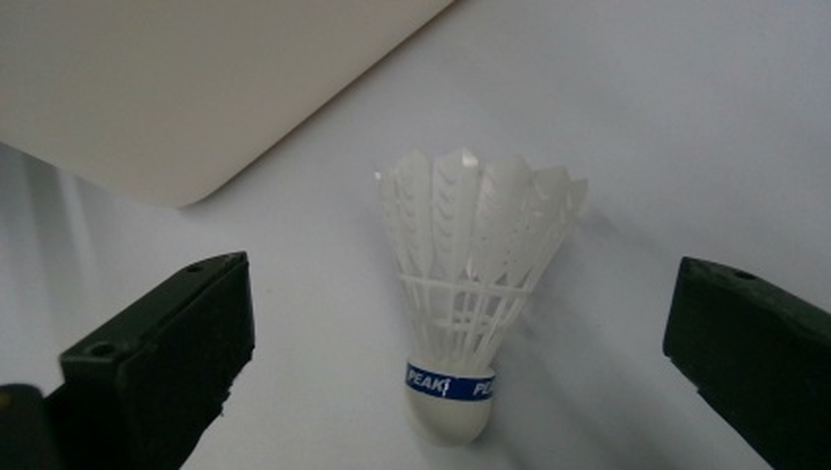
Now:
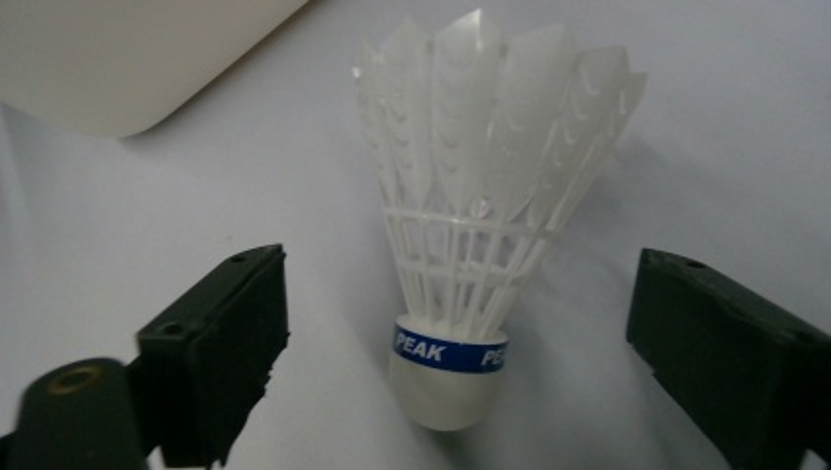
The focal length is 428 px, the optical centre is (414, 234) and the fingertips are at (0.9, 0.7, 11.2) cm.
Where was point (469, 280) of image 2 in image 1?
[464, 329]
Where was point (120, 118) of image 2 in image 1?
[174, 193]
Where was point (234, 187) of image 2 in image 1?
[273, 249]
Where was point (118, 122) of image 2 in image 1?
[172, 196]
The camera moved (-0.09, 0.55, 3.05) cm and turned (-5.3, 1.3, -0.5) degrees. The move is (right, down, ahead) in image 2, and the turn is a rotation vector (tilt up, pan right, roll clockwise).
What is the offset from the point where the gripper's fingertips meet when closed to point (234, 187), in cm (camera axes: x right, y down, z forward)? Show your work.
Same point in image 1: (273, 249)
Lens distortion: small
Corrected for the turn = (273, 249) rotated by (5.3, -1.3, 0.5) degrees = (262, 208)
Parallax in x = 262 - 234 = 28 px
Pixels from centre = 262 - 414 = -152 px
Depth = (focal length · move right - pixels from centre · move ahead) / parallax = (428 · (-0.09) - (-152) · 3.05) / 28 = (-38.52 - (-463.6)) / 28 = 425.08 / 28 = 15.2 cm
Right of the camera = (x - centre x) · depth / focal length = (234 - 414) · 15.2 / 428 = -6.4 cm
Down from the camera = (y - centre y) · depth / focal length = (187 - 234) · 15.2 / 428 = -1.7 cm
Offset = (right, down, depth) - fingertips = (-6.4, -1.7, 15.2) - (0.9, 0.7, 11.2) = (-7.3, -2.4, 4.0) cm
Between the fingers? no
